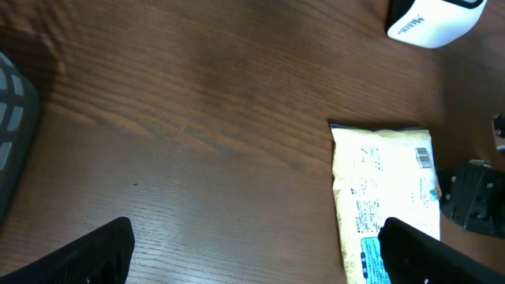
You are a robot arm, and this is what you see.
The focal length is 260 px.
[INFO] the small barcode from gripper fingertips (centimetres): 28
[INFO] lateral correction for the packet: right
